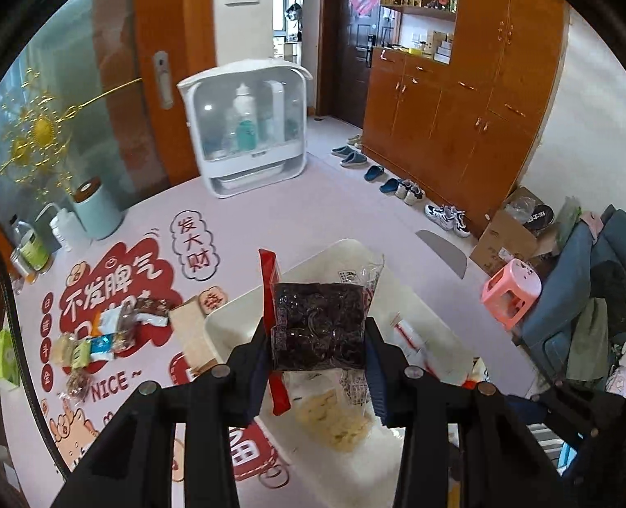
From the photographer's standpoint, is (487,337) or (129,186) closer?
(487,337)

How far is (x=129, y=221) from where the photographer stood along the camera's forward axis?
519mm

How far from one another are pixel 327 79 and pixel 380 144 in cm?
147.0

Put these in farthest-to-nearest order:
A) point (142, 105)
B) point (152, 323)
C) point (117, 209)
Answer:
point (117, 209) → point (142, 105) → point (152, 323)

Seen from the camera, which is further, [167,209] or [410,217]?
[410,217]

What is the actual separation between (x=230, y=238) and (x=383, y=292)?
12.16 inches

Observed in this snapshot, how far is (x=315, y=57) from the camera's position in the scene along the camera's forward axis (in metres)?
2.39

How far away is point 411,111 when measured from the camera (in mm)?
1562

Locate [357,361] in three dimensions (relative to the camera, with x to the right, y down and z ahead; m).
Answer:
(0.019, 0.047, 0.102)

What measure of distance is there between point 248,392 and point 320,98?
3433 millimetres

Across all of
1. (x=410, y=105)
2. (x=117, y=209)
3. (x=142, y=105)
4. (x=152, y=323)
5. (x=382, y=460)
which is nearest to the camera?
(x=382, y=460)

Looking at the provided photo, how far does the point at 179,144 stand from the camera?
1.839ft

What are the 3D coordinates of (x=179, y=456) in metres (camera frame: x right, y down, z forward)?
(-0.182, 0.273, 0.221)

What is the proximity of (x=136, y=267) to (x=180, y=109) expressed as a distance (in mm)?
401

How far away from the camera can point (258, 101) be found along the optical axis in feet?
1.53

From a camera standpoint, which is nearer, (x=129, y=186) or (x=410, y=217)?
(x=129, y=186)

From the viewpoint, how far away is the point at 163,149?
0.55 meters

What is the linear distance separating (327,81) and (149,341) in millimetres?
3337

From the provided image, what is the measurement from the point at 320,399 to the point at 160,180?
2.254ft

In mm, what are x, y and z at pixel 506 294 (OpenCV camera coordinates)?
(1120, 223, 1125)

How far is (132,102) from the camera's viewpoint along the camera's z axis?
417mm

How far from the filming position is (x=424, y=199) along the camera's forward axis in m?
1.82

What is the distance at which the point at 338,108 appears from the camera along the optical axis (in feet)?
9.37
